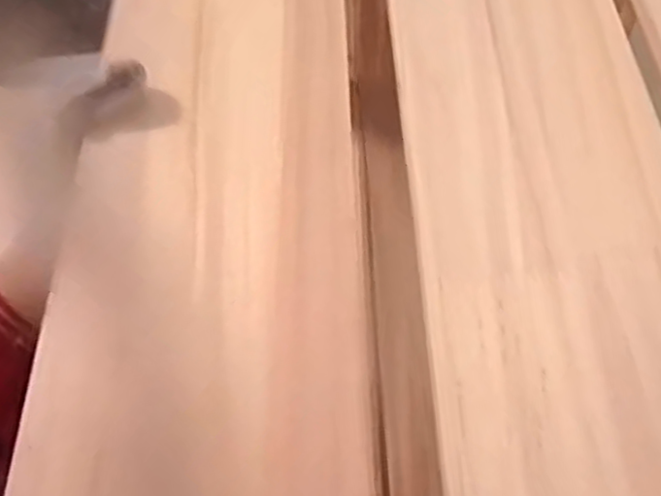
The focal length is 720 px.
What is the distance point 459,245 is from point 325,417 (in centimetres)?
9.6

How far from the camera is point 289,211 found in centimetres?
33.5

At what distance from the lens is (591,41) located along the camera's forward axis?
0.39 meters

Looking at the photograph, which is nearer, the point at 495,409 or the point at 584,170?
the point at 495,409

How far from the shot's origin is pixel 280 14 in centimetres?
39.5

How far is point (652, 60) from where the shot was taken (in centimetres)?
37.6

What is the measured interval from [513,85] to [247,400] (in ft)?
0.69

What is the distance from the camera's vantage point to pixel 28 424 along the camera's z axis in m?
0.28

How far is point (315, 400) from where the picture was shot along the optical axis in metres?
0.29

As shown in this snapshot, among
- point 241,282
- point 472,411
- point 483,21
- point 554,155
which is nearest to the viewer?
point 472,411

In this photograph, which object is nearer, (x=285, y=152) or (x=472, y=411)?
(x=472, y=411)

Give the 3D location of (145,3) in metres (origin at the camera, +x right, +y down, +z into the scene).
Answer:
(-0.103, -0.138, 0.400)

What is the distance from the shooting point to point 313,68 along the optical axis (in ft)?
1.23

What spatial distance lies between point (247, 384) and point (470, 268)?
0.11m

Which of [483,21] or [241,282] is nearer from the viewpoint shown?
[241,282]

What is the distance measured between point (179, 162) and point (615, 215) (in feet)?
0.68

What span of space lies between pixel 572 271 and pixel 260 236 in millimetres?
141

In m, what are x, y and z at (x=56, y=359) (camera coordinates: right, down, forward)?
(-0.107, 0.043, 0.297)

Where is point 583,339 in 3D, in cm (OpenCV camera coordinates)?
(10.7, 3.8, 29.9)

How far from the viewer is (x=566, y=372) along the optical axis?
0.29m

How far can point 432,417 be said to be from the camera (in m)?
0.28

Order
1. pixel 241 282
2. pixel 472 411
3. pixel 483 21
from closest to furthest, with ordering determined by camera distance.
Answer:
pixel 472 411
pixel 241 282
pixel 483 21

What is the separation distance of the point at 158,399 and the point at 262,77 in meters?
0.17
